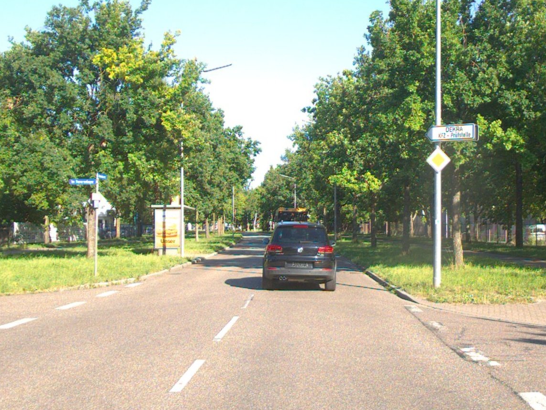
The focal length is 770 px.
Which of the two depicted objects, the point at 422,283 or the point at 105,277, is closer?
the point at 422,283

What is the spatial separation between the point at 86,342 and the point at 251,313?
3868 mm

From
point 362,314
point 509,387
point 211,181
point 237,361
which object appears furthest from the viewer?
point 211,181

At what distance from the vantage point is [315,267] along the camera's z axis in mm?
18179

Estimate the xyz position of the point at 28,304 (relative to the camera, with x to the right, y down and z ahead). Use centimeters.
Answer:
(-509, 199, 1659)

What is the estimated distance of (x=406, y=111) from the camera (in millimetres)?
21845

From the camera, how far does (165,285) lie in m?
21.3

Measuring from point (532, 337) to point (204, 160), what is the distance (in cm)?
3470

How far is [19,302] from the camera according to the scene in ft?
56.2

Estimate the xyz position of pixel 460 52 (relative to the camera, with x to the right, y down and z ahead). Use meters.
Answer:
(5.18, -4.01, 21.14)

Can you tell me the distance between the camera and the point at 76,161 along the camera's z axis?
28.6m

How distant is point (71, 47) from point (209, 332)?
62.0 feet

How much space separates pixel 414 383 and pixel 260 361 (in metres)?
2.04

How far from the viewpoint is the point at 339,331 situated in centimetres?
1156

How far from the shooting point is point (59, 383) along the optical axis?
7.95 meters

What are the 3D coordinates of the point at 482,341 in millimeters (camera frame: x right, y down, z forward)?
(2894, 1801, 10445)

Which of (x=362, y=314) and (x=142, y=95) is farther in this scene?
(x=142, y=95)

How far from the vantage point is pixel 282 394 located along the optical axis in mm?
7116

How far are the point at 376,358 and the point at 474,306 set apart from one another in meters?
7.20

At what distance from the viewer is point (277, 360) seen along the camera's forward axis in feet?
29.4

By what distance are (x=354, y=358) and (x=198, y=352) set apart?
6.41 ft

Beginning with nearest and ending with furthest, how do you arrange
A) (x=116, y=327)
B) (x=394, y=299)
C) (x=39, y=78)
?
(x=116, y=327)
(x=394, y=299)
(x=39, y=78)

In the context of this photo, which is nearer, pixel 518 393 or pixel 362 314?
pixel 518 393
